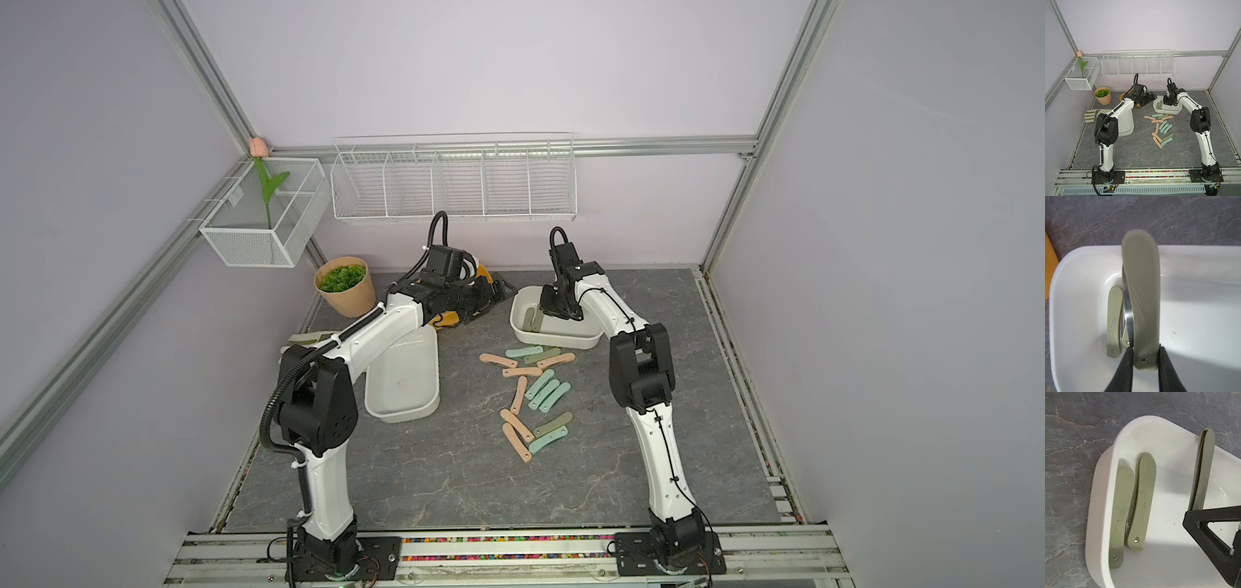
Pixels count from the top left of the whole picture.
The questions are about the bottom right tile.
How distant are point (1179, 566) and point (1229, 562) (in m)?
0.153

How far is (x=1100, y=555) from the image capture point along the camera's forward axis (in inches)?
7.13

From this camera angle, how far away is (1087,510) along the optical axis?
24.6 centimetres

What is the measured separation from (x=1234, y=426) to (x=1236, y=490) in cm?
12.4

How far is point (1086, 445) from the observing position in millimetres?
254

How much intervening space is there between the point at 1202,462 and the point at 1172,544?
11.8 cm

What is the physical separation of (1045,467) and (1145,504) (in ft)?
0.337

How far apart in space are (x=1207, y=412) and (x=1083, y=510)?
0.783 ft

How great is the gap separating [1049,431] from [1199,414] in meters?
0.212

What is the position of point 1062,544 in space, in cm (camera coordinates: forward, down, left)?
(22.8, 4.7, 7.1)

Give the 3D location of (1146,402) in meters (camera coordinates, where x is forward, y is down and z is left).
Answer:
(0.304, -0.097, -0.007)

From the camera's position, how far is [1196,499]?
22.3cm

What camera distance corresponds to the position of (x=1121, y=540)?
0.254 metres

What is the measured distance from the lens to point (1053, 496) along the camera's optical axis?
23.0 cm

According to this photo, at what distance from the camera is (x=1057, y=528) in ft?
0.750

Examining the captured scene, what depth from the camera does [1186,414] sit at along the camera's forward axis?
34.1cm

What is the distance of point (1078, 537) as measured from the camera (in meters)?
0.238

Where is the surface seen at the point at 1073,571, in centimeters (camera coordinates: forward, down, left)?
(23.1, 7.2, 6.2)
